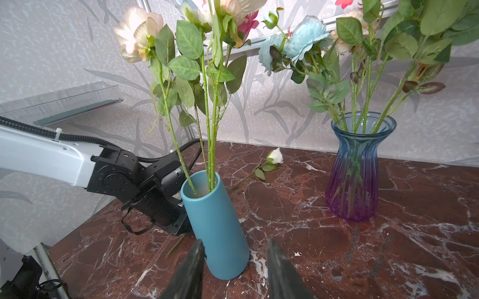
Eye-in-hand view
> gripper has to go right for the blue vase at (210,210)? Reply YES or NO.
NO
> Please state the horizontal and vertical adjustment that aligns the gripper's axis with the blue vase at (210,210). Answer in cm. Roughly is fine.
Go 3 cm to the left and 11 cm down.
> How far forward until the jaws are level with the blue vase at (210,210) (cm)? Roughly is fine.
14 cm from the fingertips.
